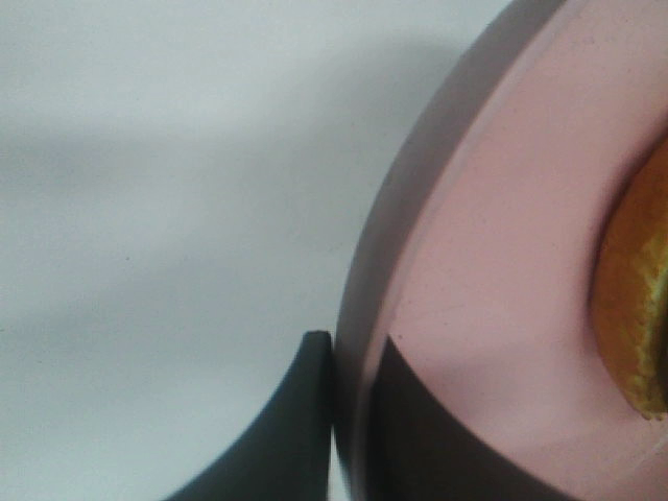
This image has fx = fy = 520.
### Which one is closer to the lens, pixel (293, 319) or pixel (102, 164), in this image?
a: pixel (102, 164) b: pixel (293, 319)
a

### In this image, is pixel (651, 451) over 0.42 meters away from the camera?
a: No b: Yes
a

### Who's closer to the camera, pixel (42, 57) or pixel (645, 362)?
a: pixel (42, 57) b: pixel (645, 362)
b

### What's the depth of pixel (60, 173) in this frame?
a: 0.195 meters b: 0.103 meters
a

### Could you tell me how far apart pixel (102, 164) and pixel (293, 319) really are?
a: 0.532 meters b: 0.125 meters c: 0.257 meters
b

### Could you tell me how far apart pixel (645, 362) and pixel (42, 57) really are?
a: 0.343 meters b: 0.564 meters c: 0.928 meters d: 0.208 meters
d

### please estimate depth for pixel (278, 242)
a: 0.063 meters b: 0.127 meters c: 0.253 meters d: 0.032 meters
c

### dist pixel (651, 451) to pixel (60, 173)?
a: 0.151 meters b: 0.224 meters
b

